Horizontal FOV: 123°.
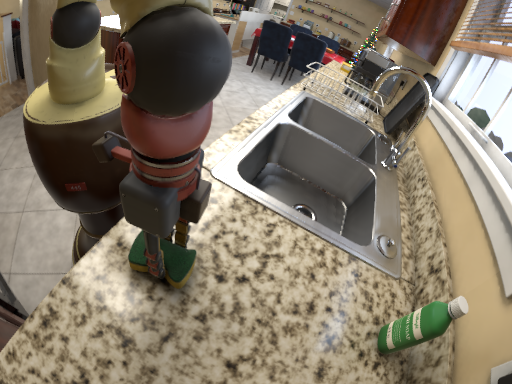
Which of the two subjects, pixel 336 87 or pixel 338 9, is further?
pixel 338 9

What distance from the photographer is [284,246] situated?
44.0 cm

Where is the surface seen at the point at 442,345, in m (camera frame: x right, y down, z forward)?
(0.331, 0.272, 0.269)

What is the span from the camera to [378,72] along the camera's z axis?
1.120 meters

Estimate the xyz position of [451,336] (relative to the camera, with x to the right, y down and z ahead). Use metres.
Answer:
(0.347, 0.256, 0.267)

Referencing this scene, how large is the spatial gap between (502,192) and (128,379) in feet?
2.239

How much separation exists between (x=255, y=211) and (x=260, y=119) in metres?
0.384

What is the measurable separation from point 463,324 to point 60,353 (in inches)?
25.38

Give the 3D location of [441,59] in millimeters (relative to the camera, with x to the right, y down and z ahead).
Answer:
(974, -696, 850)

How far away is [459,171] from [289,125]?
1.859 ft

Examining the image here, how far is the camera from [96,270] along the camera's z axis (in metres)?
0.300

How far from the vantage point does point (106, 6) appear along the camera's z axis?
4.405 m

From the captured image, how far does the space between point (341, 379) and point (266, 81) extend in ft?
13.210

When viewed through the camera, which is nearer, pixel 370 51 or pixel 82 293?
pixel 82 293

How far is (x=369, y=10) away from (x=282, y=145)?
258.62 inches

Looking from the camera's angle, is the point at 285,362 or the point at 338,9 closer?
the point at 285,362

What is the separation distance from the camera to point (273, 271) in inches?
15.64

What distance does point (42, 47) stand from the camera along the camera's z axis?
1.365m

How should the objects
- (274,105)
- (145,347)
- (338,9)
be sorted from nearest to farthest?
(145,347) < (274,105) < (338,9)

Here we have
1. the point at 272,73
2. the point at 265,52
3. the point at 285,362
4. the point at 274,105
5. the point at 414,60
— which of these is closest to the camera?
the point at 285,362

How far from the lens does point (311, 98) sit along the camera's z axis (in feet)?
3.468

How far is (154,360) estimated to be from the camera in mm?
245

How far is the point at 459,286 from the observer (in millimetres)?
330
